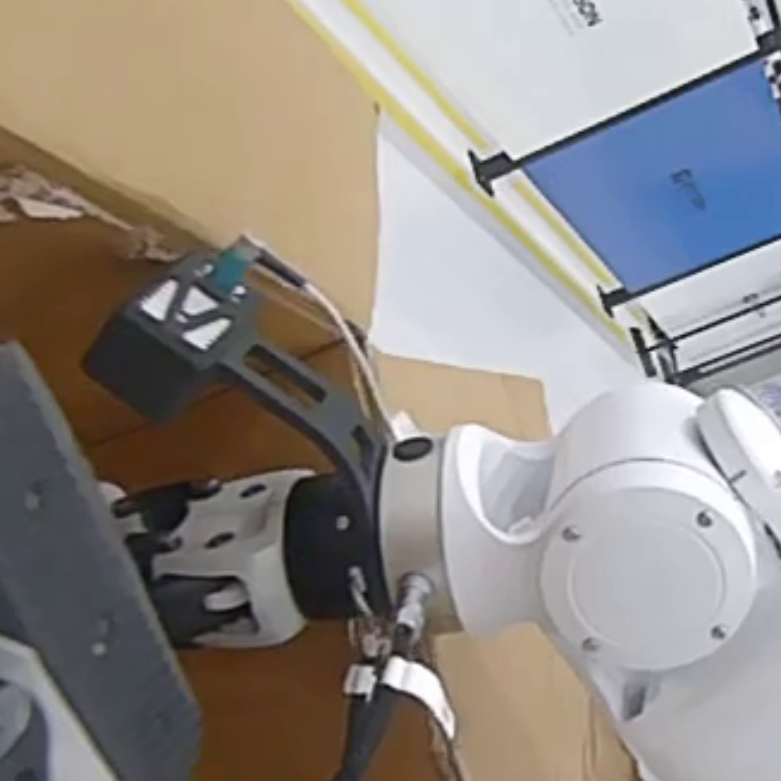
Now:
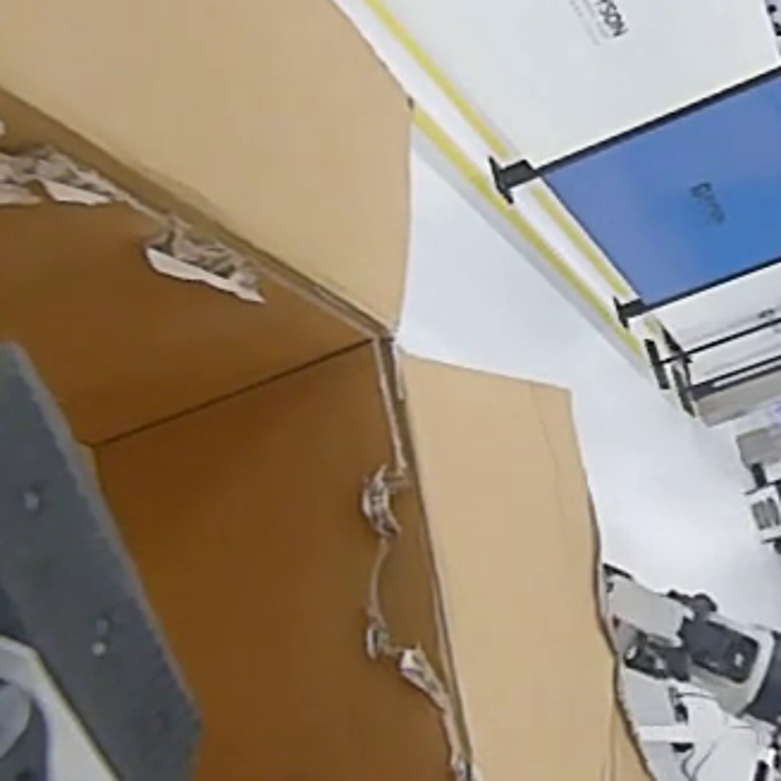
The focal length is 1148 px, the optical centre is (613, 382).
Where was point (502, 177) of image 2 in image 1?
[482, 170]
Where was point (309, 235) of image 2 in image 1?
[279, 240]
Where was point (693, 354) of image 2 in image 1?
[679, 341]
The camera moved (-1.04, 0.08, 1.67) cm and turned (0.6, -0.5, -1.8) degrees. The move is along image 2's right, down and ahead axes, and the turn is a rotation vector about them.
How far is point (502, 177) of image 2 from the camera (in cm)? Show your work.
Match in image 1: (482, 170)
Lens distortion: small
With the camera's turn undone = (482, 170) rotated by (-0.6, 0.5, 1.8) degrees = (499, 179)
Parallax in x = 499 − 502 = -3 px, too small to triangulate
Depth by eye ≈ 367.6 cm
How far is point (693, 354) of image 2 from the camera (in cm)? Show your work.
Match in image 1: (679, 341)
Lens distortion: small
With the camera's turn undone = (679, 341) rotated by (-0.6, 0.5, 1.8) degrees = (690, 355)
Parallax in x = 690 − 693 = -3 px, too small to triangulate
Depth by eye ≈ 530.5 cm
